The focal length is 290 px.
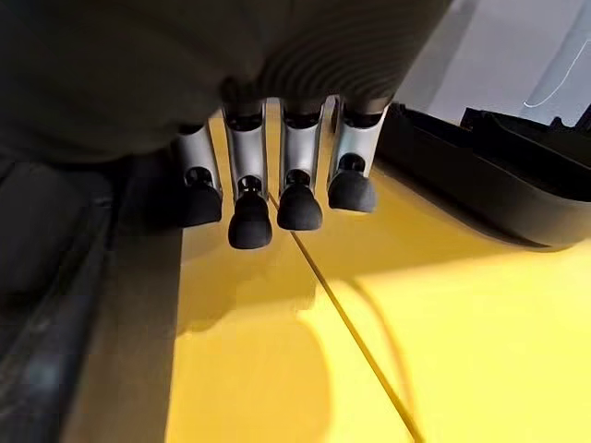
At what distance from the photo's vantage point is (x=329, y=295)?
0.152m

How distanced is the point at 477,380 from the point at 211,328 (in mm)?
116

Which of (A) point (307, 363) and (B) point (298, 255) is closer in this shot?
(A) point (307, 363)

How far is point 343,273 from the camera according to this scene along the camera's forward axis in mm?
168

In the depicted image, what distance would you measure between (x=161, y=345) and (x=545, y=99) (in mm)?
1251

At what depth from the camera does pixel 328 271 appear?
0.551ft

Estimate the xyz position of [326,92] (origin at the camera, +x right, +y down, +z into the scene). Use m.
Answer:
(0.011, -0.034, 0.070)

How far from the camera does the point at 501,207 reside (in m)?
0.220

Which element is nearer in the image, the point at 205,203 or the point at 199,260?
the point at 205,203

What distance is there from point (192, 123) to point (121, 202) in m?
0.024

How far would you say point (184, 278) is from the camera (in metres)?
0.150

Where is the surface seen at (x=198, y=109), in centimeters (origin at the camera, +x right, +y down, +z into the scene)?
(-1.8, -2.7, 6.2)

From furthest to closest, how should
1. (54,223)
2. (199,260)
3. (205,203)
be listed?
(199,260)
(205,203)
(54,223)

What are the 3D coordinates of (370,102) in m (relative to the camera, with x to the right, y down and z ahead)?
(0.024, -0.036, 0.080)

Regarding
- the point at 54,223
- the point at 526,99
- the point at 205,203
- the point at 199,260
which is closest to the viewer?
the point at 54,223

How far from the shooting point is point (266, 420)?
0.332 feet

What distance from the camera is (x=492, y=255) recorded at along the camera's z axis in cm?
20.5

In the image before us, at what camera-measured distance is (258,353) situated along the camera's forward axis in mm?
121

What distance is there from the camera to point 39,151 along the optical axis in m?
0.058

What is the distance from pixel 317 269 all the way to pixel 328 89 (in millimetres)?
113

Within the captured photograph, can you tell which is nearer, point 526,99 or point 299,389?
point 299,389

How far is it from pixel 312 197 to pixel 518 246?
0.198 m

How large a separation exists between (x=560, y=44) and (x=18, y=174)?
4.085 feet
